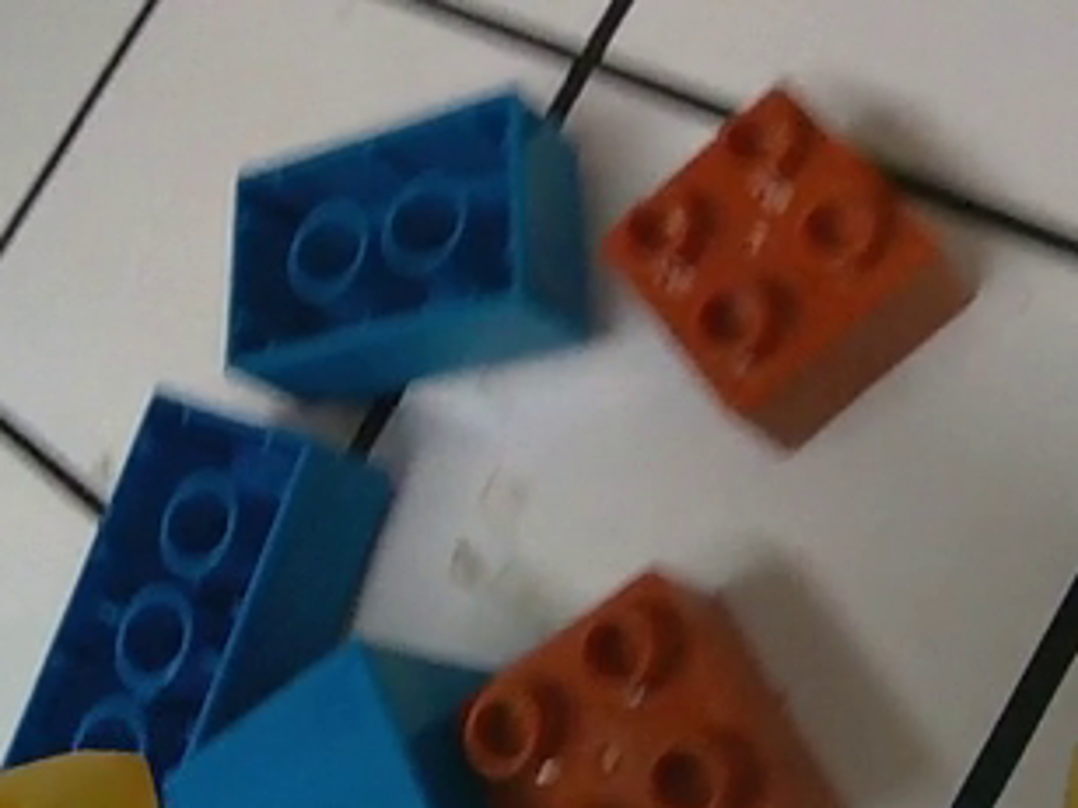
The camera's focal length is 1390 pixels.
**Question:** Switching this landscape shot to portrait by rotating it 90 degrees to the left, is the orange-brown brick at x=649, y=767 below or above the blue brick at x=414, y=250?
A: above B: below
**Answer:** A

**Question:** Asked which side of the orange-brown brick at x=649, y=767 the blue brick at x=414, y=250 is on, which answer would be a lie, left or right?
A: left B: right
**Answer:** B

